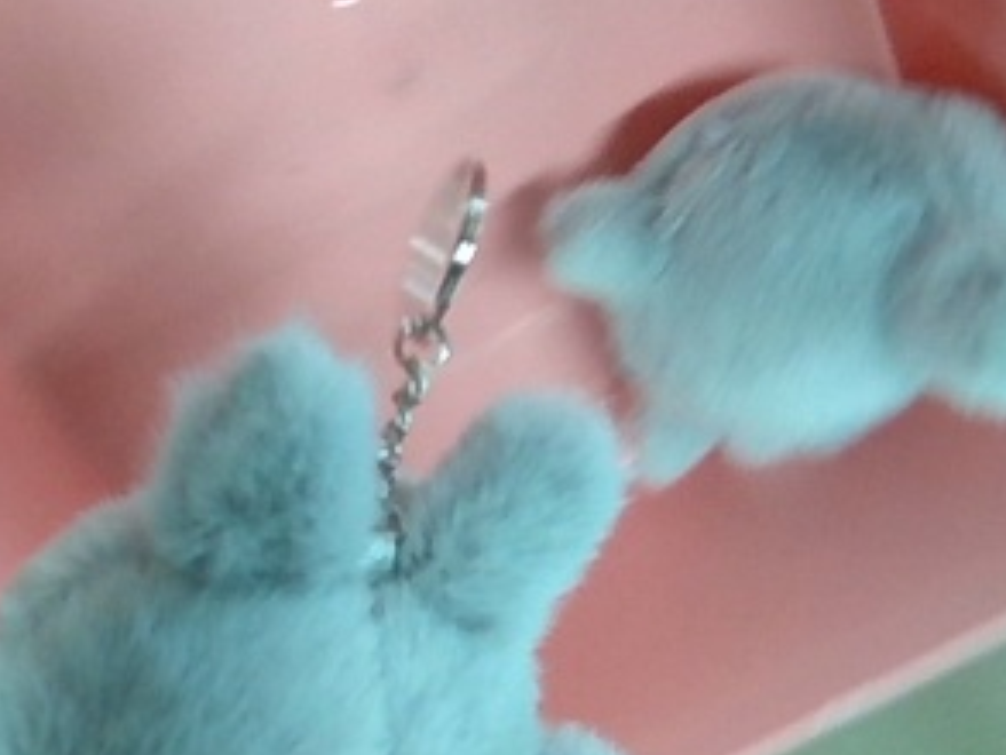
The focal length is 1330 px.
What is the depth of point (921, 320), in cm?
25.1
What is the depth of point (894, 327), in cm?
25.7
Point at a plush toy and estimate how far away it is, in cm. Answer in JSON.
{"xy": [825, 255], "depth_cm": 26.0}
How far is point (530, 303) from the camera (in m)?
0.333
